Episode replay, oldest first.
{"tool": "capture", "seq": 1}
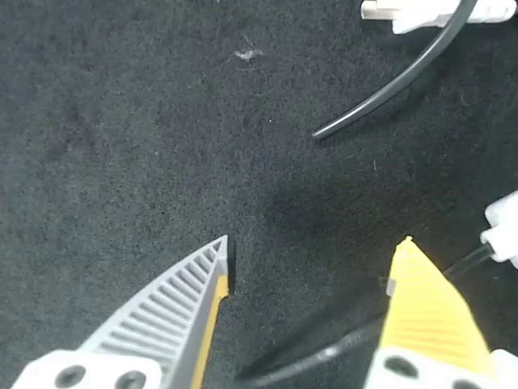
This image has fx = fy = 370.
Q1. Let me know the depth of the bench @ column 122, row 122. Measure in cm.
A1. 14.7

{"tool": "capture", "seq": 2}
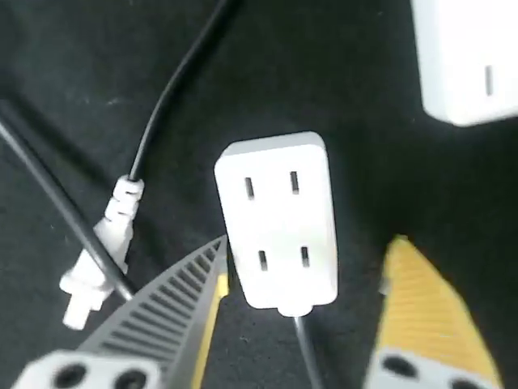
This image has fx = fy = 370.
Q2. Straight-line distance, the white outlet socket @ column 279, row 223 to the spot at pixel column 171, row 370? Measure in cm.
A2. 4.5

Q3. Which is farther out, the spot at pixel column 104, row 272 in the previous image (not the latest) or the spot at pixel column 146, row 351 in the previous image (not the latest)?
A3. spot at pixel column 104, row 272 in the previous image (not the latest)

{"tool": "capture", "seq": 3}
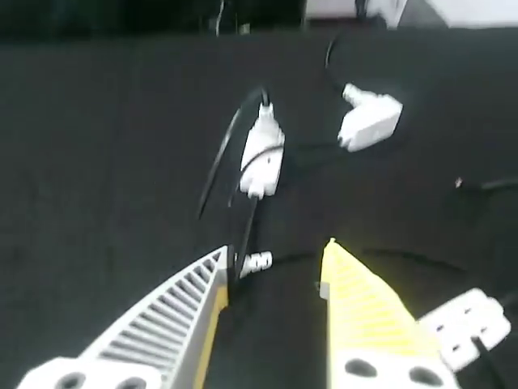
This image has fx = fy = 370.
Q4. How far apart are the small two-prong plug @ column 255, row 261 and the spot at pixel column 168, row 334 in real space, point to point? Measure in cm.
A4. 15.4

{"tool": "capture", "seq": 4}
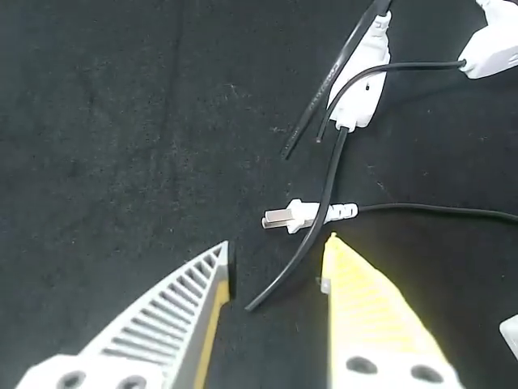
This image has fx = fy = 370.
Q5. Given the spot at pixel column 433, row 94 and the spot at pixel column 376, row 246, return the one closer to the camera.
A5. spot at pixel column 376, row 246

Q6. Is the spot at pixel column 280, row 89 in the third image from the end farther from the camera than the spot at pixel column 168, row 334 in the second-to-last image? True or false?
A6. true

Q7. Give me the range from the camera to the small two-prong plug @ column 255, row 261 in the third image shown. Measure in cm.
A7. 23.7

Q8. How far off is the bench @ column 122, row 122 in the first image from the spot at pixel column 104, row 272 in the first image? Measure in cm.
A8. 6.4

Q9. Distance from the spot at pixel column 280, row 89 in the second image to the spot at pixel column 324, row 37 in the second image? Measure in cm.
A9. 1.8

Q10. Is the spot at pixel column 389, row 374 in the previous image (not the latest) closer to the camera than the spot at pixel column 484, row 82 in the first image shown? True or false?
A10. true

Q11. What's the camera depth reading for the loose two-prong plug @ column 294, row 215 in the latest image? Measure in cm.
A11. 19.6

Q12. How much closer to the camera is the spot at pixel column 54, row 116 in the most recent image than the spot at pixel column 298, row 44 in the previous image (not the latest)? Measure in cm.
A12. 15.7

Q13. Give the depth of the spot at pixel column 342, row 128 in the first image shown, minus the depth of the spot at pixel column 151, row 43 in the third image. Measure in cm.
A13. -24.6

